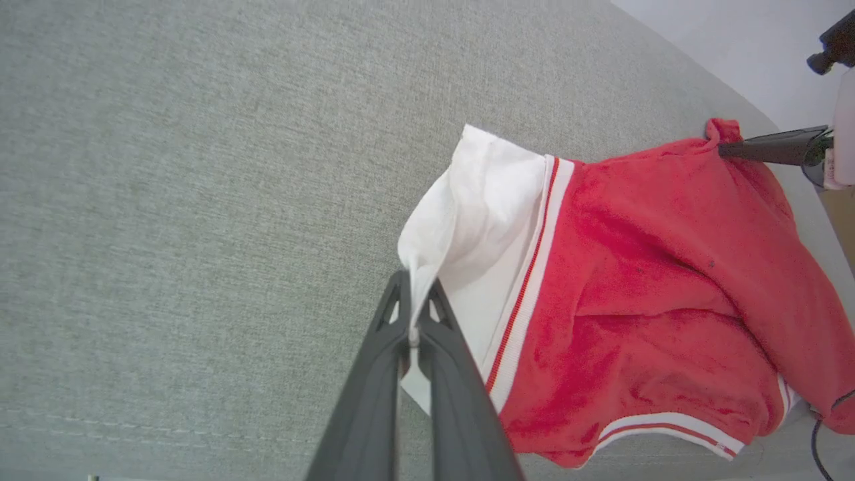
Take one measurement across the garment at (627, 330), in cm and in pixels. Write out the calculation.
True span ≈ 17.4 cm
Edge pixels: (623, 157), (630, 434)
Span in pixels = √((630 − 623)² + (434 − 157)²) = 277 px
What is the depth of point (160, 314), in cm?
12.4
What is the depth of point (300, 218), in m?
0.145
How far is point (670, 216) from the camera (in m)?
0.214
